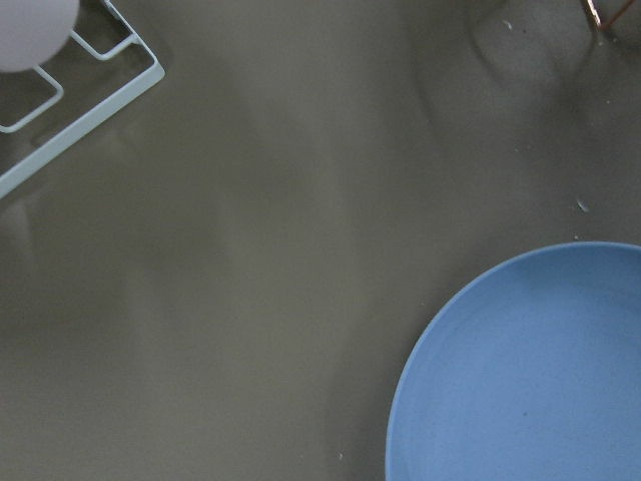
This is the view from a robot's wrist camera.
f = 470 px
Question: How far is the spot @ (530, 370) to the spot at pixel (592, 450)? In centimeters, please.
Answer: 5 centimetres

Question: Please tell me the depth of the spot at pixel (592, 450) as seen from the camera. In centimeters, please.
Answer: 25 centimetres

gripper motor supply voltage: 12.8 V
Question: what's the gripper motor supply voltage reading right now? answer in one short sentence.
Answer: the gripper motor supply voltage reads 12.8 V.

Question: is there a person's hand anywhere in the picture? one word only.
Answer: no

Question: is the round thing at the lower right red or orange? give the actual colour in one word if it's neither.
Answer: blue

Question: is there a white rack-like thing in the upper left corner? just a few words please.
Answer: yes, partly in view

